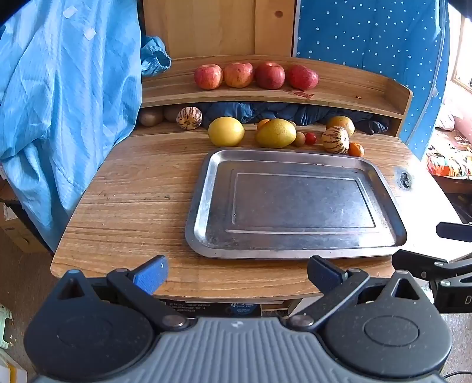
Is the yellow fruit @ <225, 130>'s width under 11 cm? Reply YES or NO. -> YES
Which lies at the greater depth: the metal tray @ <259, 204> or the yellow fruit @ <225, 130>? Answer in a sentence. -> Looking at the metal tray @ <259, 204> and the yellow fruit @ <225, 130>, the one further back is the yellow fruit.
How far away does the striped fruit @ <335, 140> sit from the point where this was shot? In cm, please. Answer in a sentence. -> The estimated depth of the striped fruit @ <335, 140> from the camera is 34.5 cm.
